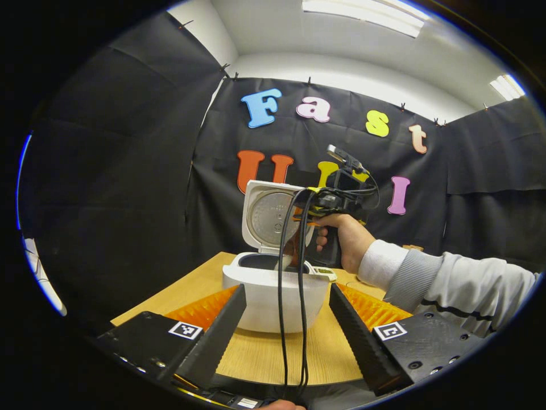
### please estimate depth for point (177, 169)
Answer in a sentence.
The depth is 84.0cm.

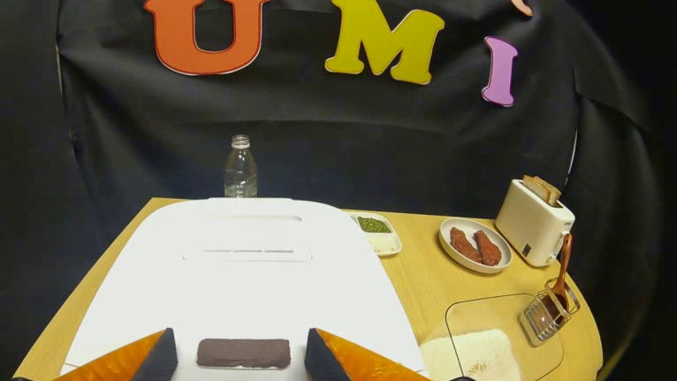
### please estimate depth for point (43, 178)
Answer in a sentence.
The depth is 40.2cm.

